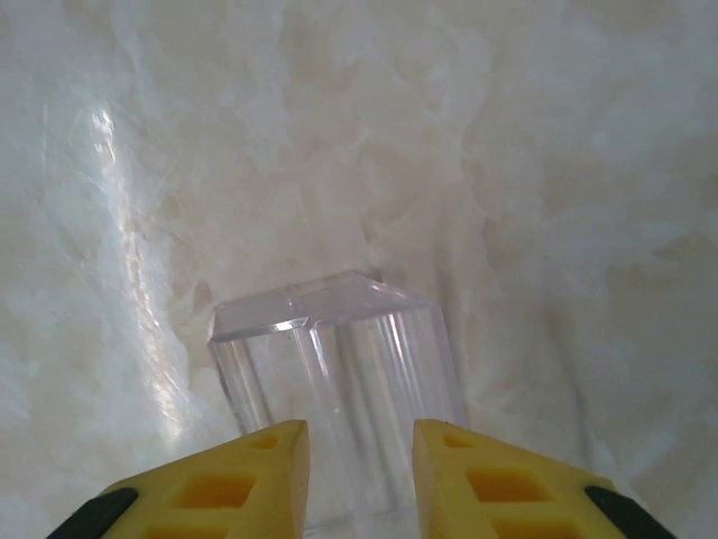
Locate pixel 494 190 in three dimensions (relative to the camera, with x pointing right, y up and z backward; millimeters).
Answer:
(49, 31, -161)

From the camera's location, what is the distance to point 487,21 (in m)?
0.15

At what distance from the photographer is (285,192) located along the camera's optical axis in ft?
0.54

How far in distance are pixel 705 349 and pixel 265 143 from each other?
184 mm

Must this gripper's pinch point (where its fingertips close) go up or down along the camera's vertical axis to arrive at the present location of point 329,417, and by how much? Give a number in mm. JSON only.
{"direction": "down", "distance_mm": 23}

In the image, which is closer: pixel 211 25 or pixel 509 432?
pixel 211 25

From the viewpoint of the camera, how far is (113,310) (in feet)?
0.58

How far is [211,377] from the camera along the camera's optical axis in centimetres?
17.9

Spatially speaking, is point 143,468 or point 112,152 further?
point 143,468

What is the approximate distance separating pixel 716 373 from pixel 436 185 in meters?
0.13

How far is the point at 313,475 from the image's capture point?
0.606 ft

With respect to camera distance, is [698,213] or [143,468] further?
[143,468]

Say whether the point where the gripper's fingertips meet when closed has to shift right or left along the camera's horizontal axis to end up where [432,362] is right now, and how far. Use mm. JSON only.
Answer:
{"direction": "right", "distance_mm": 28}

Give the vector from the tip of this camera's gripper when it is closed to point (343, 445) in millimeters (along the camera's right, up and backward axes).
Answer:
(-7, -35, -88)

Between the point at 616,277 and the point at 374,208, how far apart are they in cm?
9.4

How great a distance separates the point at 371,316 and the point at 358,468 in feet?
0.22

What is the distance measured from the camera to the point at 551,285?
0.545ft

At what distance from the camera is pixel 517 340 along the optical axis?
17.0 cm

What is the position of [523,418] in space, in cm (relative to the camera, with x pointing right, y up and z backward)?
(6.6, -5.8, -17.6)

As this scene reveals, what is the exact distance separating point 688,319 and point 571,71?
102 mm

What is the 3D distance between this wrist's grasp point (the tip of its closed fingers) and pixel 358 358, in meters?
0.08

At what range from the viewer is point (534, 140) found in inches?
6.19

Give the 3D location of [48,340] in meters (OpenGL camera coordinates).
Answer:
(-0.128, -0.027, -0.180)

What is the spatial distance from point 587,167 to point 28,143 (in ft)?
0.68

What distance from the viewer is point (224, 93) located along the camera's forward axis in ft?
0.52
